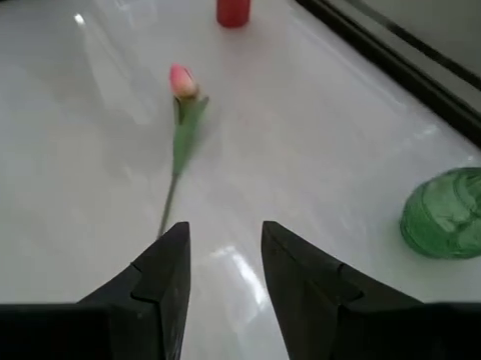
Sliding the leaf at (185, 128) away from the green vase? Push it right or left, as the camera sees it? Answer: left
If someone wants to set a spoon beside the green vase on the same side as the gripper, which side, left or right, in the camera's view should they use? Answer: left
